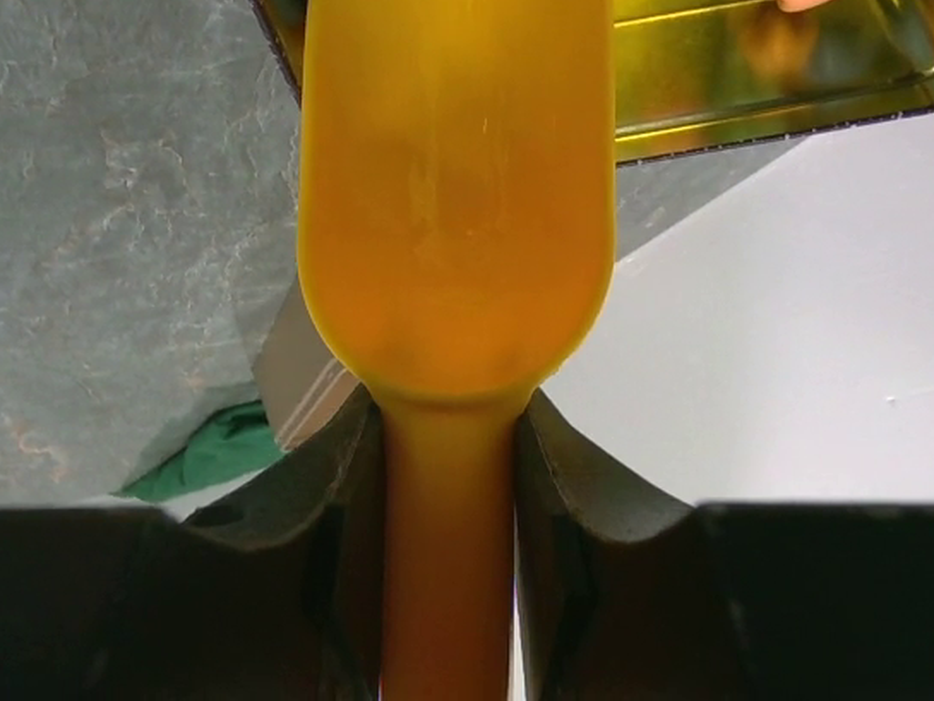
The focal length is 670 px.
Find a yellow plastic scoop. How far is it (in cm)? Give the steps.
Pixel: (456, 191)
Edges: (304, 289), (605, 289)
Size in the image = 605 - 304 = 301 px
Actual size ~ 5.2 cm
Depth = focal length * actual size / size in the image = 670 * 5.2 / 301 = 11.6 cm
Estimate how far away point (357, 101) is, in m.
0.114
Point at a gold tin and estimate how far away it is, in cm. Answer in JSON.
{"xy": [715, 67], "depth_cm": 17.3}
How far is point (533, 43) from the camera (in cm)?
11.5
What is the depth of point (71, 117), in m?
0.194
